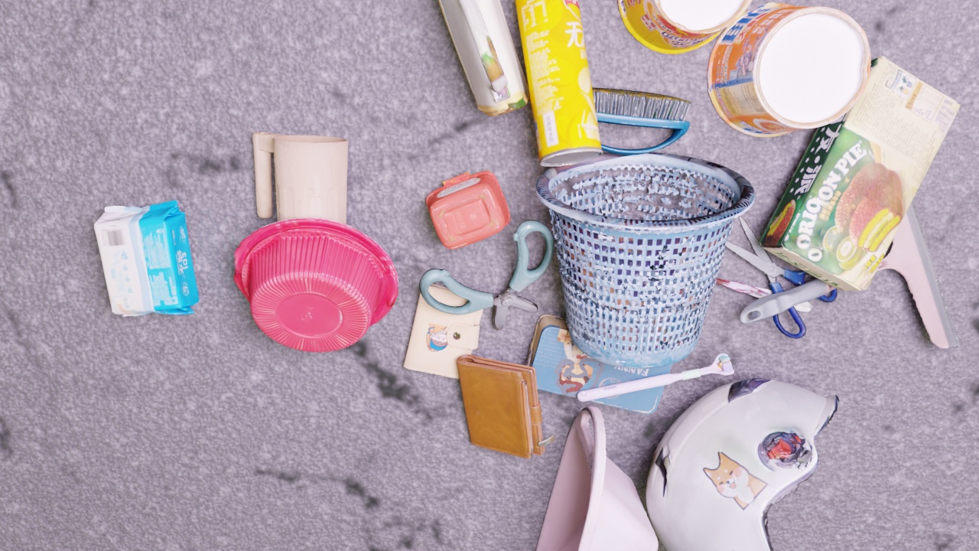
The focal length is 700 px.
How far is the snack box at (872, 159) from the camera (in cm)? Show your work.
Opposite edges: (914, 76), (809, 274)
Actual size ≈ 25.5 cm
Apparent size = √((914 - 809)² + (274 - 76)²) = 224 px
Distance = focal length × actual size / apparent size = 700 × 25.5 / 224 = 79.7 cm
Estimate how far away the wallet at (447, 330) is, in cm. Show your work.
Opposite edges: (445, 287), (425, 373)
Actual size ≈ 11.2 cm
Apparent size = √((445 - 425)² + (373 - 287)²) = 88 px
Distance = focal length × actual size / apparent size = 700 × 11.2 / 88 = 89.1 cm
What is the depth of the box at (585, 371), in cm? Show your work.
Opposite edges: (530, 345), (663, 390)
Actual size ≈ 17.8 cm
Apparent size = √((663 - 530)² + (390 - 345)²) = 140 px
Distance = focal length × actual size / apparent size = 700 × 17.8 / 140 = 89.0 cm
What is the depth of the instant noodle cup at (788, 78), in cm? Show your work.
Opposite edges: (707, 69), (869, 69)
Actual size ≈ 17.7 cm
Apparent size = 869 - 707 = 162 px
Distance = focal length × actual size / apparent size = 700 × 17.7 / 162 = 76.5 cm
